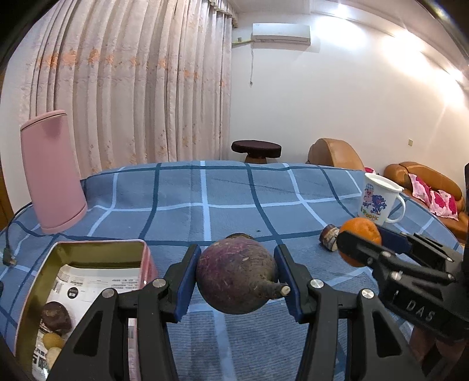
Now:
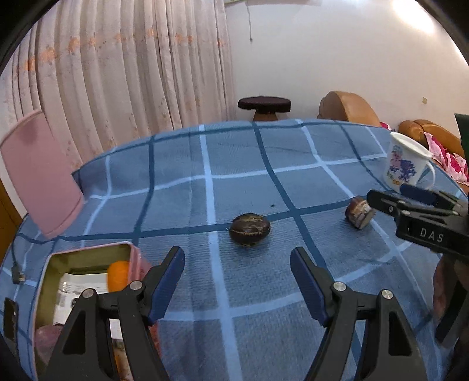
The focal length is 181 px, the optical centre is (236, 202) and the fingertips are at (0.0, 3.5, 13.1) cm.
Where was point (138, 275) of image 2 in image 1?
[147, 273]
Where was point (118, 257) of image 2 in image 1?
[127, 255]
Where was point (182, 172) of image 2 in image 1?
[182, 198]
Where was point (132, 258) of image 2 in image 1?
[143, 255]
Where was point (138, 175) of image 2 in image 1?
[142, 196]
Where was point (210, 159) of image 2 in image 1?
[207, 190]
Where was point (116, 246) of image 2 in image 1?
[128, 243]
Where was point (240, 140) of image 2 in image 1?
[234, 177]
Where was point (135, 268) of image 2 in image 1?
[145, 265]
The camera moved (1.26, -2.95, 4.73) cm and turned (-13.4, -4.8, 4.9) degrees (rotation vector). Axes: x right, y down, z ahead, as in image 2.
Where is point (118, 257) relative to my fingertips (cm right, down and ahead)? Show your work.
Same point in image 1: (127, 255)
Lens distortion: large, but it has little effect on this depth
Without the rotation = (127, 255) rotated by (13.4, 4.8, -4.9) degrees = (154, 218)
Shift in y = 218 - 257 = -39 px
Pixels from centre = 218 - 202 = 16 px
Depth = (focal length * move down - pixels from centre * move ahead) / shift = (181 * (-2.95) - 16 * 4.73) / (-39) = (-533.95 - 75.68) / (-39) = -609.63 / (-39) = 15.6 cm
Right of the camera ~ -12.5 cm
Down from the camera ~ 5.9 cm
From the fingertips = (right, down, depth) - fingertips = (-12.5, 5.9, 15.6) - (0.0, 3.5, 13.1) = (-12.5, 2.4, 2.5) cm
Between the fingers? no
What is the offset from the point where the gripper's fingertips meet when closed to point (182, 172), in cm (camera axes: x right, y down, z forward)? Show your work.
Same point in image 1: (182, 198)
Lens distortion: too large to triangulate
Depth by eye ~ 30.0 cm
Right of the camera ~ -9.3 cm
Down from the camera ~ -5.1 cm
From the fingertips = (right, down, depth) - fingertips = (-9.3, -5.1, 30.0) - (0.0, 3.5, 13.1) = (-9.3, -8.6, 16.9) cm
Between the fingers? no
